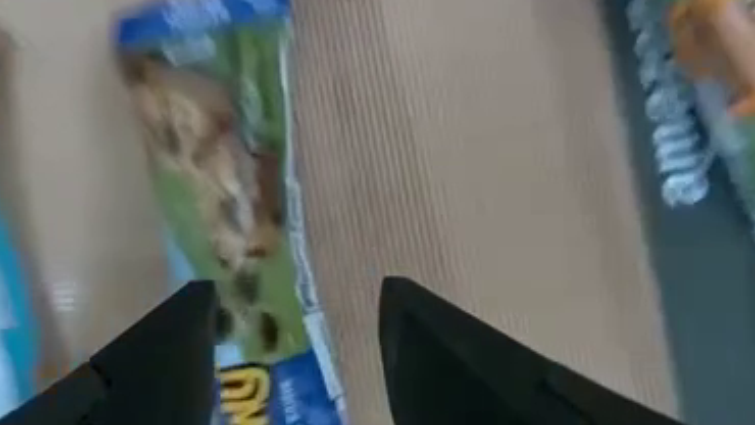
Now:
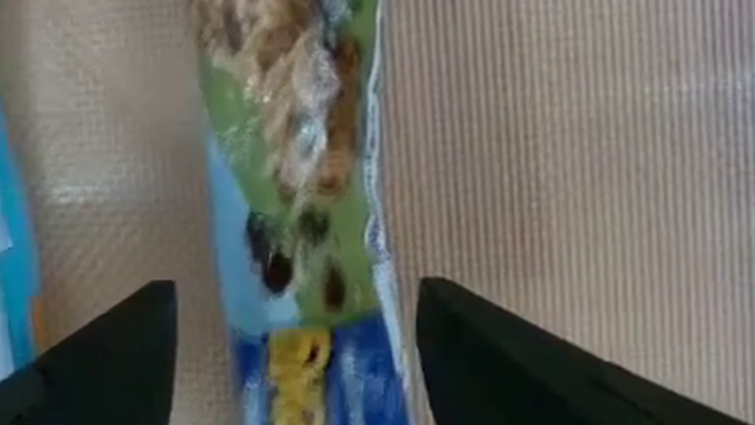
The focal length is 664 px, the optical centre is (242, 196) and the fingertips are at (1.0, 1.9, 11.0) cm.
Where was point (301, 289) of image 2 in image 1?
[241, 335]
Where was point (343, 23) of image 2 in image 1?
[259, 127]
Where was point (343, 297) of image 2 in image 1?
[277, 339]
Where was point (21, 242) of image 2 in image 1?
[25, 324]
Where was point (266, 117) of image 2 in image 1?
[203, 204]
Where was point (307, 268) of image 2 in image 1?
[245, 318]
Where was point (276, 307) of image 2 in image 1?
[222, 352]
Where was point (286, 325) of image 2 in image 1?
[232, 366]
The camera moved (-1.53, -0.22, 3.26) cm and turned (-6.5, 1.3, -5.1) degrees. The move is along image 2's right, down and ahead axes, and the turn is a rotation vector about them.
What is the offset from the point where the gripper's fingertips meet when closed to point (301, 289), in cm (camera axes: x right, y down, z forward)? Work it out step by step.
Same point in image 1: (241, 335)
Lens distortion: small
Corrected for the turn = (241, 335) rotated by (6.5, -1.3, 5.1) degrees = (217, 257)
Parallax in x = 217 − 301 = -84 px
Pixels from centre = 217 − 242 = -25 px
Depth = (focal length × move right − pixels from centre × move ahead) / parallax = (664 × (-1.53) − (-25) × 3.26) / (-84) = (-1015.92 − (-81.5)) / (-84) = -934.42 / (-84) = 11.1 cm
Right of the camera = (x − centre x) × depth / focal length = (301 − 242) × 11.1 / 664 = 1.0 cm
Down from the camera = (y − centre y) × depth / focal length = (289 − 196) × 11.1 / 664 = 1.6 cm
Offset = (right, down, depth) − fingertips = (1.0, 1.6, 11.1) − (1.0, 1.9, 11.0) = (0.0, -0.3, 0.1) cm
Between the fingers? yes
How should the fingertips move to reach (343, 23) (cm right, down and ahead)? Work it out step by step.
Same point in image 1: (259, 127)
Lens distortion: small
Corrected for the turn = (259, 127) rotated by (6.5, -1.3, 5.1) degrees = (254, 51)
Parallax in x = 254 − 343 = -89 px
Pixels from centre = 254 − 242 = 12 px
Depth = (focal length × move right − pixels from centre × move ahead) / parallax = (664 × (-1.53) − 12 × 3.26) / (-89) = (-1015.92 − 39.12) / (-89) = -1055.04 / (-89) = 11.9 cm
Right of the camera = (x − centre x) × depth / focal length = (343 − 242) × 11.9 / 664 = 1.8 cm
Down from the camera = (y − centre y) × depth / focal length = (23 − 196) × 11.9 / 664 = -3.1 cm
Offset = (right, down, depth) − fingertips = (1.8, -3.1, 11.9) − (1.0, 1.9, 11.0) = (0.8, -5.0, 0.9) cm
Between the fingers? no
